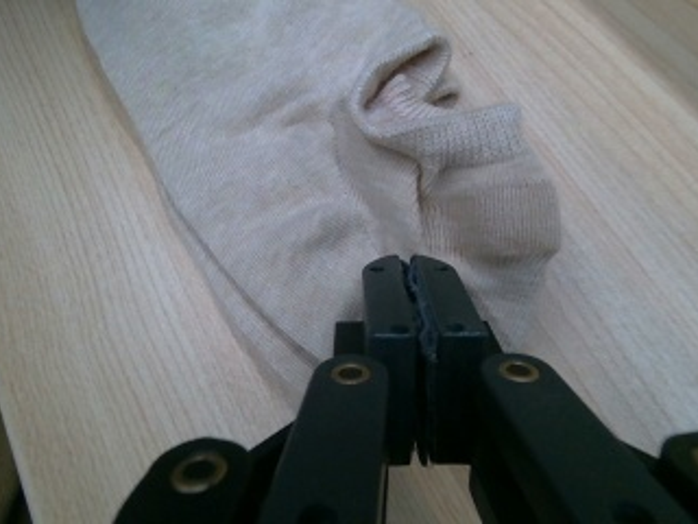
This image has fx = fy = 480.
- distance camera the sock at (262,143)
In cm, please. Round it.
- 14 cm or so.
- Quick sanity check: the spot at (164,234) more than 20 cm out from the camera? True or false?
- False
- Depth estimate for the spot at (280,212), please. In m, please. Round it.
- That's 0.12 m.
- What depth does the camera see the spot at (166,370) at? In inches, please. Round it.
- About 5 in.
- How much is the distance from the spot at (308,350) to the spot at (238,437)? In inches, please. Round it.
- About 1 in.
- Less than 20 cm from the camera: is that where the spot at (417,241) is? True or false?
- True
